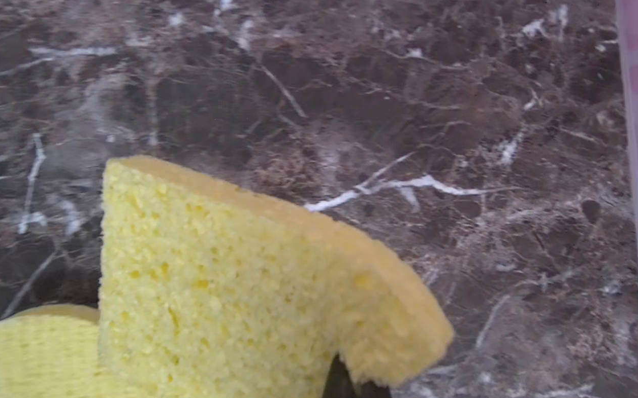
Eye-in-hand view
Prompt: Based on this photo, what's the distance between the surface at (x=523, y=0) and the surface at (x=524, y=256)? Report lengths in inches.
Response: 7.2 in

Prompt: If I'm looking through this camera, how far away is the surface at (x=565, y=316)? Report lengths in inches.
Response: 9.5 in

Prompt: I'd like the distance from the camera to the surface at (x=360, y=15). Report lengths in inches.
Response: 9.2 in

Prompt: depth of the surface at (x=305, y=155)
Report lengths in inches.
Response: 9.1 in

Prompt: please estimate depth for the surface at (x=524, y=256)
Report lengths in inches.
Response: 9.4 in

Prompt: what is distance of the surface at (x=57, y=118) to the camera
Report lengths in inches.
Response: 8.8 in

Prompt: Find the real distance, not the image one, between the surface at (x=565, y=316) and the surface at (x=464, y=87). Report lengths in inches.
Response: 6.9 in

